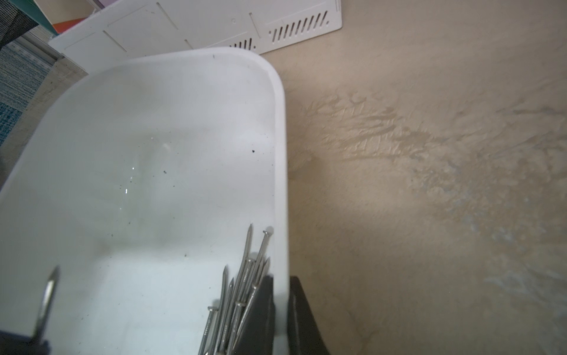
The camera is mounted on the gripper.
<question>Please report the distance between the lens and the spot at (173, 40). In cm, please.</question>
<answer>21.8 centimetres.</answer>
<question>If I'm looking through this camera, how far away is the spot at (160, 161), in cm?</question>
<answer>19.7 centimetres.</answer>
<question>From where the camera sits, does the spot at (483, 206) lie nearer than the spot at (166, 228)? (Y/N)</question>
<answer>Y.</answer>
